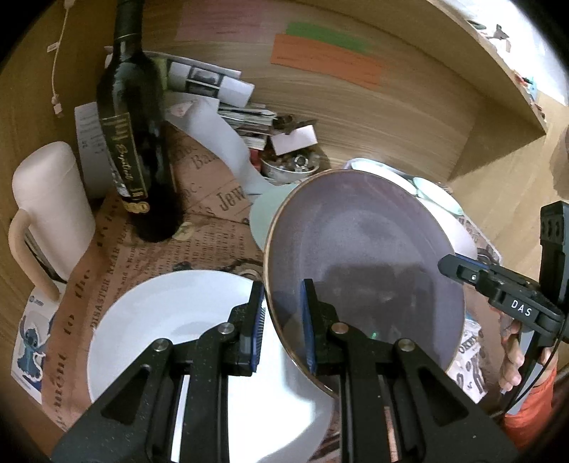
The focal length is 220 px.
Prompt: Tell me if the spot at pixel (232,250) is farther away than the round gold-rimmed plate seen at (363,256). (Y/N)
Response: Y

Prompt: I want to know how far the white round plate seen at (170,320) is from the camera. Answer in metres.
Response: 0.164 metres

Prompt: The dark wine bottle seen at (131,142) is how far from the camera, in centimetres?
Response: 15.2 centimetres

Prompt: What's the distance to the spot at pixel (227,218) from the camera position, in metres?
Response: 0.267 metres

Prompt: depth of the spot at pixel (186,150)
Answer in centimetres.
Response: 23.4 centimetres

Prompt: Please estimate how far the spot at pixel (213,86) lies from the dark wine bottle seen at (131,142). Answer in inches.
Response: 5.0 inches

